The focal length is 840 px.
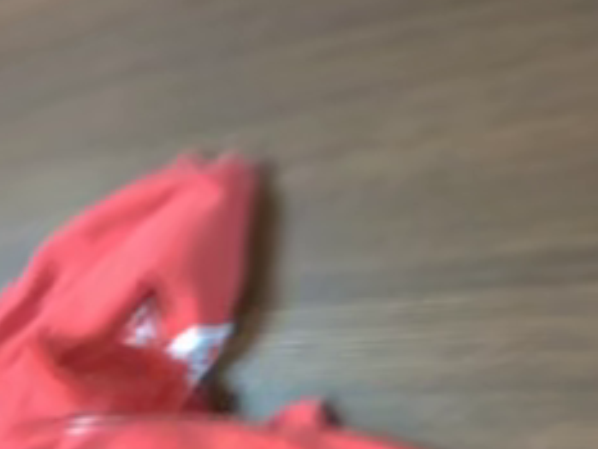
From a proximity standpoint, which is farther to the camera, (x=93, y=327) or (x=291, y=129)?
(x=291, y=129)

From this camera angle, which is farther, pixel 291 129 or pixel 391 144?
pixel 291 129

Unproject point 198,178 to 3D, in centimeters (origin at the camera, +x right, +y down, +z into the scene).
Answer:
(-4.4, -2.0, 36.8)

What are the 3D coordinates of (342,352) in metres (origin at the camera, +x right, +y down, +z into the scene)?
(0.017, 0.052, 0.334)

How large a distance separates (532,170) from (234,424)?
0.151 meters

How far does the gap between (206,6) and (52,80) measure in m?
0.103

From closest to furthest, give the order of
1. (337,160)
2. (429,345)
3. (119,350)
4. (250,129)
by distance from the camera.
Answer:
(429,345) < (119,350) < (337,160) < (250,129)

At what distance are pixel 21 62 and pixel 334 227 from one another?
0.808ft

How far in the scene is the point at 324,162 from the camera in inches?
14.60

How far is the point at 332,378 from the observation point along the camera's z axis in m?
0.331

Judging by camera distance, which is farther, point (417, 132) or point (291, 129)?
point (291, 129)

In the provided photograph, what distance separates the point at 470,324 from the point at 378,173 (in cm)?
7.9

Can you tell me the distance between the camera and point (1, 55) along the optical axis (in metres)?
0.505

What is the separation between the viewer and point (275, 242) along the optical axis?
367 millimetres

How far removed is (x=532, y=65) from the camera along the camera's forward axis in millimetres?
342

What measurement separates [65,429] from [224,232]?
10.2 centimetres

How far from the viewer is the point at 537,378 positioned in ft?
0.969

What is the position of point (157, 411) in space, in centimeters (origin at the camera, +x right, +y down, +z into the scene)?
(-5.5, 7.3, 32.2)

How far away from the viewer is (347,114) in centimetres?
37.4

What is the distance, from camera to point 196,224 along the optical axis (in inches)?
13.74

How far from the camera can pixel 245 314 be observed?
0.361 m

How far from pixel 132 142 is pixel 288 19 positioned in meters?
0.101

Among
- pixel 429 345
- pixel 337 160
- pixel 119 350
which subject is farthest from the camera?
pixel 337 160
